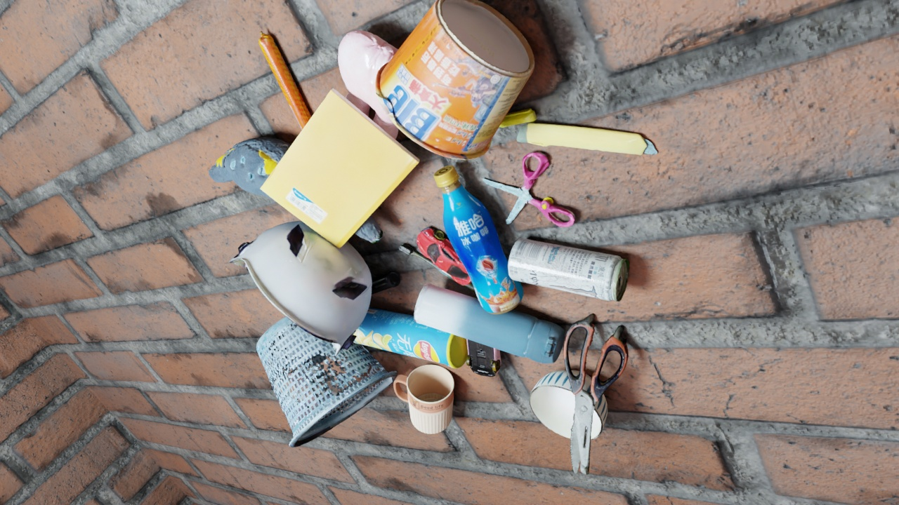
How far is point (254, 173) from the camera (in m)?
0.945
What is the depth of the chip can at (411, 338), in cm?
108.8
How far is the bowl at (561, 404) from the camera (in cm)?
97.5
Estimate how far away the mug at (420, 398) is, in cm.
117.2
